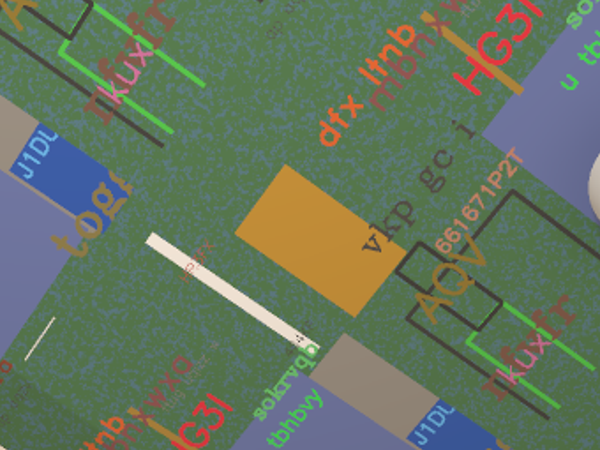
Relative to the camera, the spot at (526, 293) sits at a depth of 0.495 m.
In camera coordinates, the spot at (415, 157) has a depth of 0.473 m.
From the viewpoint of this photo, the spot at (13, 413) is 0.501 m away.
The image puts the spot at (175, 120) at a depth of 0.464 m.
